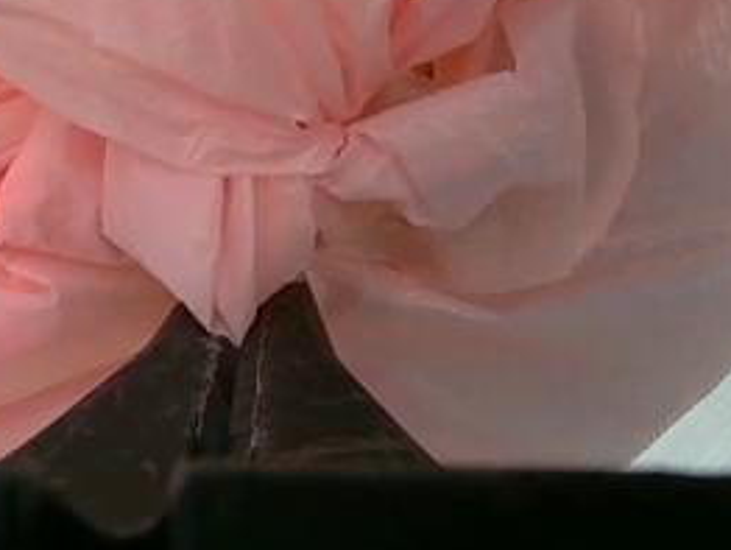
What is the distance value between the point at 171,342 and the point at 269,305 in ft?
0.054

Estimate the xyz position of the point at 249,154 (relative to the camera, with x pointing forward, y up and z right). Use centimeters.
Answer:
(11.8, 1.3, -1.2)

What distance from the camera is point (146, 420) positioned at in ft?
0.305

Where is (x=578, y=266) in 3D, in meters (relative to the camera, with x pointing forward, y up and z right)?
(0.155, 0.002, 0.030)

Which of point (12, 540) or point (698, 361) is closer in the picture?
point (12, 540)

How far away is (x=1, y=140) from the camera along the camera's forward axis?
14.2 centimetres

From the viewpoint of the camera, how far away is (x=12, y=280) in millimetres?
139

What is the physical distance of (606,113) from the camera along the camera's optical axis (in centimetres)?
14.4

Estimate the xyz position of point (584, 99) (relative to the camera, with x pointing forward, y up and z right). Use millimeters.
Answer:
(141, 23, 28)

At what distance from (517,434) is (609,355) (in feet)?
0.058

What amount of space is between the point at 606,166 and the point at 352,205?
3.7 centimetres

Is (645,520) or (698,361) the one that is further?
(698,361)

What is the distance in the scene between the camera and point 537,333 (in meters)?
0.157

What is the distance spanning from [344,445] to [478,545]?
0.054 m

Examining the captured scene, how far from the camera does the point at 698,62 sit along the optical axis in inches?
5.83

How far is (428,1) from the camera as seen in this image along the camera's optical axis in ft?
0.390

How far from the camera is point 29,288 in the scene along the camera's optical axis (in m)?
0.138

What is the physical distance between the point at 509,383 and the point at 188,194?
6.2cm

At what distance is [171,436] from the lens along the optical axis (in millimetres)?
89

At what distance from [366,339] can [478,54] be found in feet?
0.132
